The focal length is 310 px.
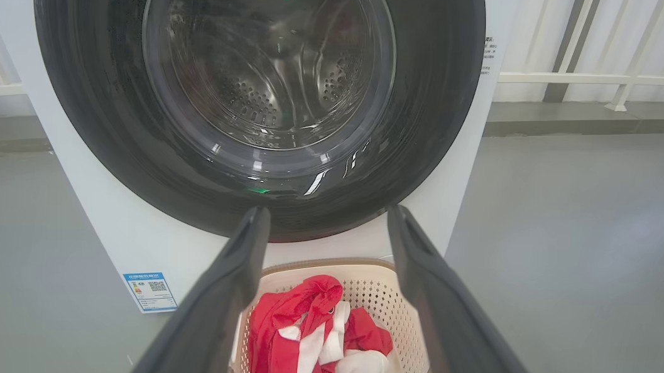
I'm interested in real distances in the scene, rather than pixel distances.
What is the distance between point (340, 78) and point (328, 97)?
3.2 centimetres

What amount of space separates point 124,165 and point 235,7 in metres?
0.244

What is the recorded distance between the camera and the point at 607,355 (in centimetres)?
56.5

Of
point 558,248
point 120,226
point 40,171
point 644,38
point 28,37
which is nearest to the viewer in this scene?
point 28,37

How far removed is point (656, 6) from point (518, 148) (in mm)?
899

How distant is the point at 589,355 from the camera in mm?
565

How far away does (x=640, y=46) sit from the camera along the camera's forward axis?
1.356 meters

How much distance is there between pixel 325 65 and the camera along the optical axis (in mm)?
405

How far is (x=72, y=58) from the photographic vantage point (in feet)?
1.033

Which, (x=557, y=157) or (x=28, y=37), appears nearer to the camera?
(x=28, y=37)

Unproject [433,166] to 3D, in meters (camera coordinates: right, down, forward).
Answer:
(0.146, -0.029, 0.434)

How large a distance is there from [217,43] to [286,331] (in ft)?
1.339

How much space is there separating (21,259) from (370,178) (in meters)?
0.919

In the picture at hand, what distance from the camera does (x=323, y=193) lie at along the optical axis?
447 millimetres

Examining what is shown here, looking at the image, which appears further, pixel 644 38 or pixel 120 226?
pixel 644 38

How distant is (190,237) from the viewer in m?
0.504

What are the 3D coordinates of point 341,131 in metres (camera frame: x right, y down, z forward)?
(0.016, -0.082, 0.455)

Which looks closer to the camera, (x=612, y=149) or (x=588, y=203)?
(x=588, y=203)

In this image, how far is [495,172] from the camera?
113.3cm

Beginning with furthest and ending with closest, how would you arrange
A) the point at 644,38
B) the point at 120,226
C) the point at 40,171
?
the point at 644,38 → the point at 40,171 → the point at 120,226

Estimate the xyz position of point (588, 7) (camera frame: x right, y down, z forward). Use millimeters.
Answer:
(1112, -776, 1268)

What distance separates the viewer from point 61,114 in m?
0.372

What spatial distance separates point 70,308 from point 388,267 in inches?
26.88
